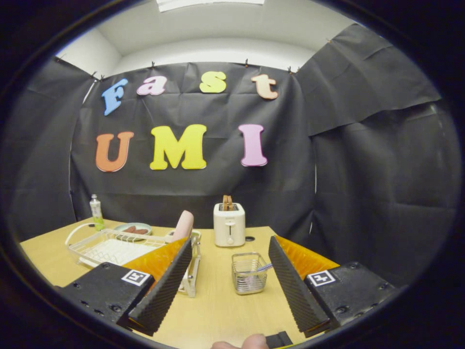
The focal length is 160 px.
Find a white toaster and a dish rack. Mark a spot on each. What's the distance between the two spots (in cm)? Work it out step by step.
White toaster: at (229, 219), depth ~ 54.7 cm
Dish rack: at (113, 246), depth ~ 39.8 cm
Offset across the image ~ 45.7 cm
Depth offset = 54.7 - 39.8 = 14.9 cm
Total distance = sqrt(offset across the image**2 + depth offset**2) = sqrt(45.7**2 + 14.9**2) = 48.1 cm
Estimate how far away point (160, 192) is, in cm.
81.6
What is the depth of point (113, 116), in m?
0.73
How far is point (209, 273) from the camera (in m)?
0.36
